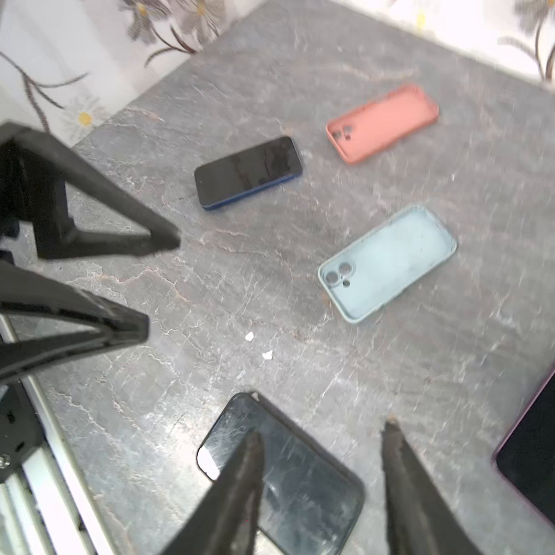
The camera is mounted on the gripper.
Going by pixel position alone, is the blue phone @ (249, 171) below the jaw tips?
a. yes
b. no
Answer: b
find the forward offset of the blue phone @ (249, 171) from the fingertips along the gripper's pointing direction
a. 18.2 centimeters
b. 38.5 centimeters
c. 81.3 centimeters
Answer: b
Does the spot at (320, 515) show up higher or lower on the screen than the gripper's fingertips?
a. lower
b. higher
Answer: a
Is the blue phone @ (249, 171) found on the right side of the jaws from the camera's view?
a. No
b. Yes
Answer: a
